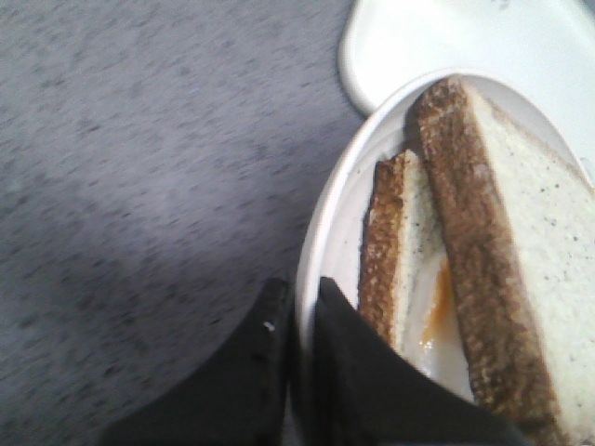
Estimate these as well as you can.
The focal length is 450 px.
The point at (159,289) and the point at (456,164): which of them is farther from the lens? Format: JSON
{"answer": "point at (159,289)"}

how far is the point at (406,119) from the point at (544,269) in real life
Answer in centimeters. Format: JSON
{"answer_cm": 7}

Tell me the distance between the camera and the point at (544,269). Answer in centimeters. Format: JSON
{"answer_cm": 14}

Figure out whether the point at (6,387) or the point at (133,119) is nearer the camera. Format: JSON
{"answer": "point at (6,387)"}

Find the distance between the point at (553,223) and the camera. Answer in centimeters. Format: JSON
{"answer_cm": 16}

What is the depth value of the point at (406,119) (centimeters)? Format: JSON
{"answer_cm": 17}

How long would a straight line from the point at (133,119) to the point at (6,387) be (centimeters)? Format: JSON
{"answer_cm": 10}

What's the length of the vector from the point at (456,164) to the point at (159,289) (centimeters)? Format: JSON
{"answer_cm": 12}

